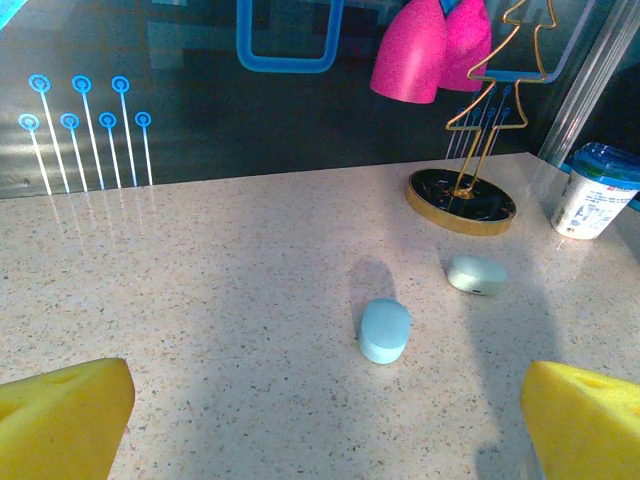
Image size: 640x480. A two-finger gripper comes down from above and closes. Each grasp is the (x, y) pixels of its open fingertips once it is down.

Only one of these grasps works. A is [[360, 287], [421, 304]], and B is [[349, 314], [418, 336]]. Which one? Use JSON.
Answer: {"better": "B", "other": "misses"}

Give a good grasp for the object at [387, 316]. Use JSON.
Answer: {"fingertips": [[347, 325], [416, 347]]}

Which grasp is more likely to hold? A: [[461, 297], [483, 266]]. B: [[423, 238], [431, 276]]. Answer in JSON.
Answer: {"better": "A", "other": "misses"}

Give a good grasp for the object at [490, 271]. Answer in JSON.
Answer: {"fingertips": [[438, 269], [506, 284]]}

